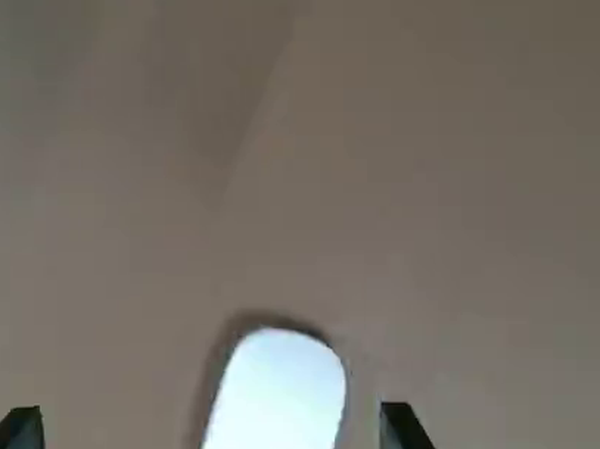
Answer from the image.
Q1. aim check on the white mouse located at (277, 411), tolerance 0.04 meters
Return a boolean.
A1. False

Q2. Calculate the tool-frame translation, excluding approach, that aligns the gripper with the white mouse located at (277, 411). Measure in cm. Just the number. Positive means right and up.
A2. (2.2, -5.1)

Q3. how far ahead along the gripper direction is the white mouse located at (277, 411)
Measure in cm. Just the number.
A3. 10.2

